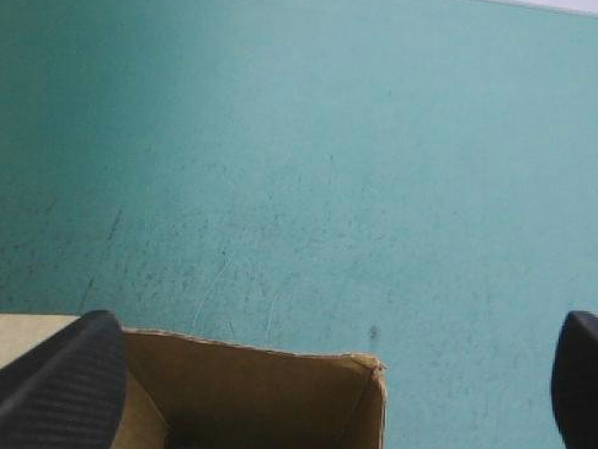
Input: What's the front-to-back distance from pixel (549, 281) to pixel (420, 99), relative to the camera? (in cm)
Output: 6.8cm.
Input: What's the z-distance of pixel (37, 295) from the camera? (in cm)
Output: 41.2cm.
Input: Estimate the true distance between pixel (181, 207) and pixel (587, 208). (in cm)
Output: 32.4cm.
